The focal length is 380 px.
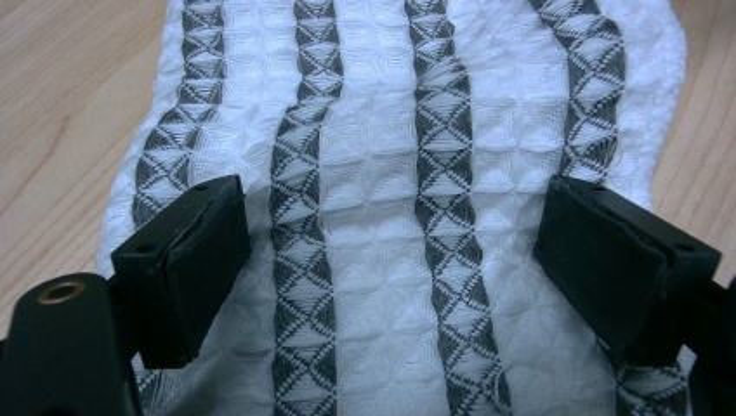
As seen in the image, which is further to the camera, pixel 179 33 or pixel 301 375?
pixel 179 33

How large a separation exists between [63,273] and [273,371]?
72 mm

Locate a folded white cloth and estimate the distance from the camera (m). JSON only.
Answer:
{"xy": [391, 174], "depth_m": 0.082}

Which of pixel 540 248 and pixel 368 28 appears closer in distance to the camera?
pixel 540 248

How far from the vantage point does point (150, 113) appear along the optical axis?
0.118m

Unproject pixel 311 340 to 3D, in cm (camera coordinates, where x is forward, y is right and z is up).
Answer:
(7.8, -1.2, -2.8)

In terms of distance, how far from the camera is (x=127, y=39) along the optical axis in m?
0.130

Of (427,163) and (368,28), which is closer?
(427,163)

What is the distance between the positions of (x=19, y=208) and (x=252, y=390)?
0.305 ft

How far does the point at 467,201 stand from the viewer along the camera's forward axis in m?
0.083

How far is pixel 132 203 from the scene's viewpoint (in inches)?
3.63

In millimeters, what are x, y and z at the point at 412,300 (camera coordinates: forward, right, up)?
(81, 9, -20)

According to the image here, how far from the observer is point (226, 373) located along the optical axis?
0.078 meters

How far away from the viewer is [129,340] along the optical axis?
6.0 centimetres

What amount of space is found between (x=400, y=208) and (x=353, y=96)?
0.036 meters

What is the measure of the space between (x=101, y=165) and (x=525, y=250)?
122 mm

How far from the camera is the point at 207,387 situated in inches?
3.05

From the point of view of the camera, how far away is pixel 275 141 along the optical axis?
0.093 m
